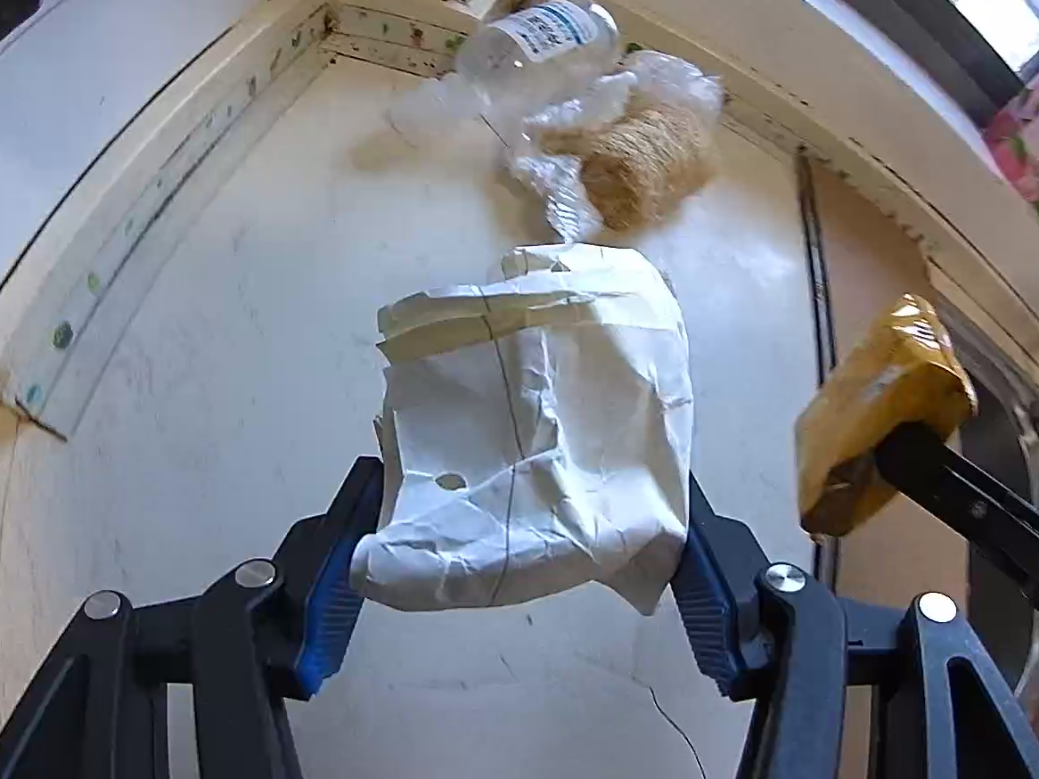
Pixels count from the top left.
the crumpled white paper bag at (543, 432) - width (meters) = 0.053
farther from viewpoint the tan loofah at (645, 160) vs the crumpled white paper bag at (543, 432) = tan loofah
